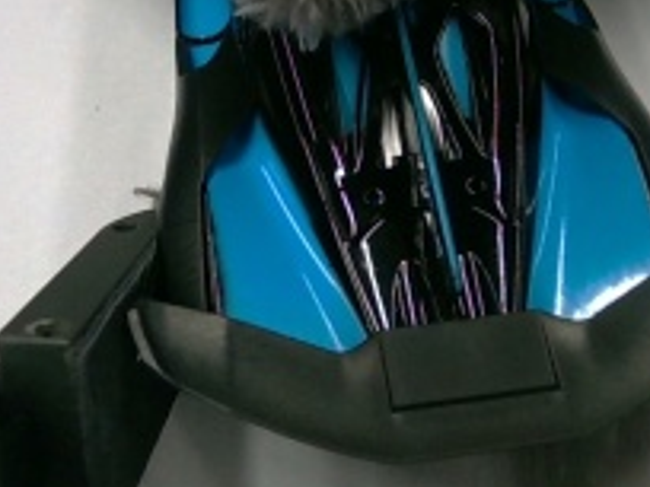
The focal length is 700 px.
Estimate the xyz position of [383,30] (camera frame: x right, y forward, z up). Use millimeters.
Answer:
(7, 82, 26)

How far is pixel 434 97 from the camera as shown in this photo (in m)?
0.08

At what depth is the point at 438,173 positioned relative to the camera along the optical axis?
75 millimetres

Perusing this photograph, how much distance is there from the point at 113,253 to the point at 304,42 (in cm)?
3.3

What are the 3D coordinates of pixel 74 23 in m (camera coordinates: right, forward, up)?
(-0.048, 0.134, 0.043)

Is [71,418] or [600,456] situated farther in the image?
[600,456]

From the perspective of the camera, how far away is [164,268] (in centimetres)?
7.7

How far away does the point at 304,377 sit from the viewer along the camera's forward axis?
0.206 feet

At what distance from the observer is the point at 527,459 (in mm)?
97

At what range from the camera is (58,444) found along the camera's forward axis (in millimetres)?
65

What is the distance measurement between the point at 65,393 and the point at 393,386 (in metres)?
0.03

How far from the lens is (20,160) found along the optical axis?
0.12m

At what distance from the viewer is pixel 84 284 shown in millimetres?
71

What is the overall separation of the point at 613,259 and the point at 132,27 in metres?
0.10

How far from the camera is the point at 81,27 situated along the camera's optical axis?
0.13 m

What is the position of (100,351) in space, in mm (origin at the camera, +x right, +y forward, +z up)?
(-21, 66, -10)

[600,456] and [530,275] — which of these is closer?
[530,275]

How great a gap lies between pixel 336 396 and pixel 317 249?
17 millimetres

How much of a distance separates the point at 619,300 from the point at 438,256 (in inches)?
0.71

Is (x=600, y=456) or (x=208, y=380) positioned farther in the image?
(x=600, y=456)
